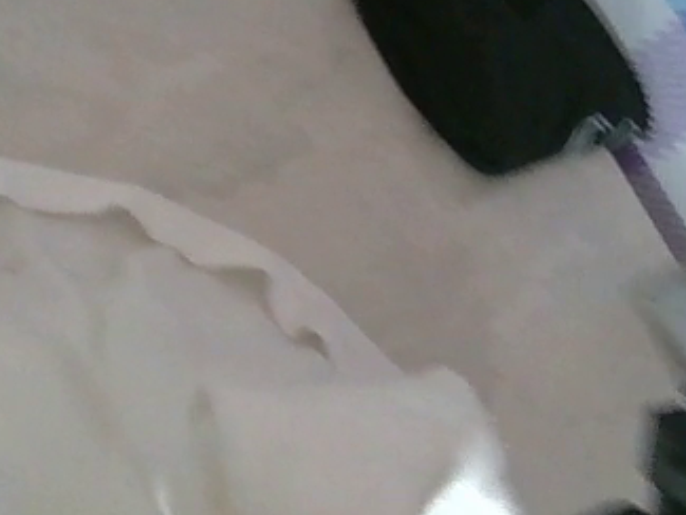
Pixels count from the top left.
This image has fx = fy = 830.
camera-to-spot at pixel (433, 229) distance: 20 inches
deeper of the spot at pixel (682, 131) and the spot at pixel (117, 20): the spot at pixel (682, 131)
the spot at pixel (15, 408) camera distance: 12 inches
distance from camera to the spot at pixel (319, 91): 20 inches
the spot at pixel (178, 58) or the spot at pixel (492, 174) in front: the spot at pixel (178, 58)
